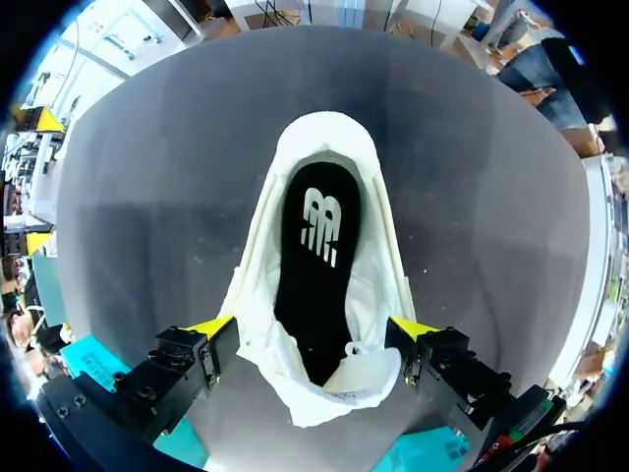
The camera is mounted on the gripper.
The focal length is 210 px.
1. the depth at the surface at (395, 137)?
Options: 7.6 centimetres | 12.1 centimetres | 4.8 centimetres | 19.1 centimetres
19.1 centimetres
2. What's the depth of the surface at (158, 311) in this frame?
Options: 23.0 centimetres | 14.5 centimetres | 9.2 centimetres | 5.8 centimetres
23.0 centimetres
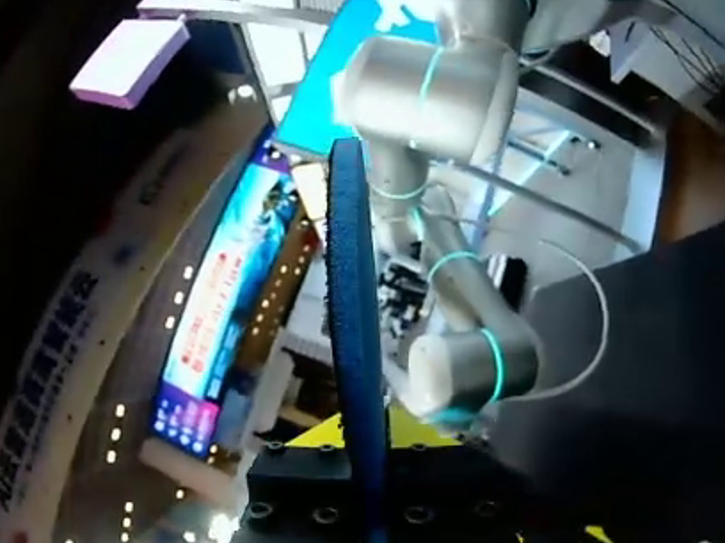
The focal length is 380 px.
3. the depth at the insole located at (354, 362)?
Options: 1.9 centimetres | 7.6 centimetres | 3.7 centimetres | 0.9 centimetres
7.6 centimetres
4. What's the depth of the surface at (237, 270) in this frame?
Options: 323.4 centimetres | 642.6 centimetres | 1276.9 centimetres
642.6 centimetres
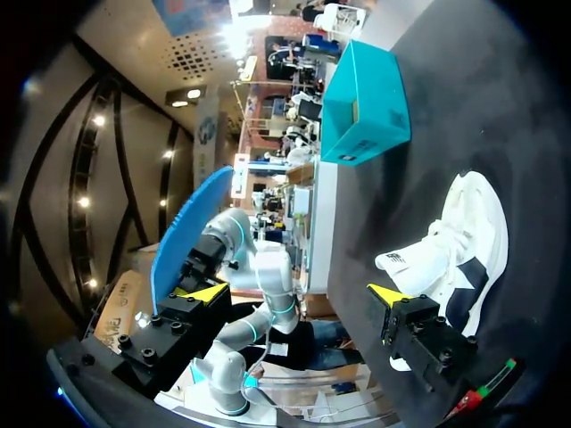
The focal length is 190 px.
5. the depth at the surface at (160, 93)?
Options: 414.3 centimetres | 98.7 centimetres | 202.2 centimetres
414.3 centimetres
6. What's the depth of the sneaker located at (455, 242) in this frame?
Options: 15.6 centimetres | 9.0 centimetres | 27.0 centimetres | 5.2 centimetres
15.6 centimetres
